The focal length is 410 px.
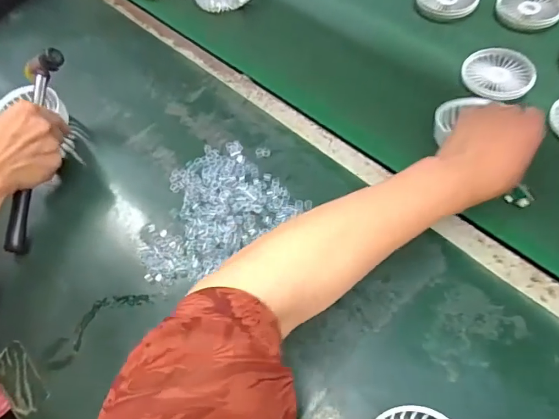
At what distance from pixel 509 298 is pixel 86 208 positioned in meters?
0.468

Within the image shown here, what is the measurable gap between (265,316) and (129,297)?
22.4cm

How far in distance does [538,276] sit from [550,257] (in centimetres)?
27.4

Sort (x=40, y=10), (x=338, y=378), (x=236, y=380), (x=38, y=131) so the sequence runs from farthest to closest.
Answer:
(x=40, y=10) → (x=38, y=131) → (x=338, y=378) → (x=236, y=380)

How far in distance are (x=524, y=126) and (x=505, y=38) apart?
0.305 metres

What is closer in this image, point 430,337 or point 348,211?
point 348,211

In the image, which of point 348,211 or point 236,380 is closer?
point 236,380

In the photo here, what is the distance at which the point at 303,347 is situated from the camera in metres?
0.380

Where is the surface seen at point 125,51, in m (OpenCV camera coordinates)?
(-0.225, -0.228, 0.647)

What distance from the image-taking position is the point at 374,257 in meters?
0.325

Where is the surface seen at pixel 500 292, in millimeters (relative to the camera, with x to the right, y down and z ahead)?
(214, 81, 386)

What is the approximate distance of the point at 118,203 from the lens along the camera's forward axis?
49.6 centimetres

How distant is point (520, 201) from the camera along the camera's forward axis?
1.422 ft

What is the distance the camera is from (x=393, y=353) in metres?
0.367

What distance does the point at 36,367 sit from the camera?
40.0 centimetres

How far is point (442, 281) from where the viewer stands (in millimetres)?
401

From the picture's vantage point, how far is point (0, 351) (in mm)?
411

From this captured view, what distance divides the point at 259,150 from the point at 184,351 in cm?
32.7

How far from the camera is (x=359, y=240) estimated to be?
31.3 cm

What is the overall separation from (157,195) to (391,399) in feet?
1.105

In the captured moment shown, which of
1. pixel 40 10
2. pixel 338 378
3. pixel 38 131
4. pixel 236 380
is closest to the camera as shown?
pixel 236 380

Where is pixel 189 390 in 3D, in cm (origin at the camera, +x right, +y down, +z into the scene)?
(-4.5, 9.2, 20.3)

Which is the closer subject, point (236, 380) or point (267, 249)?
point (236, 380)
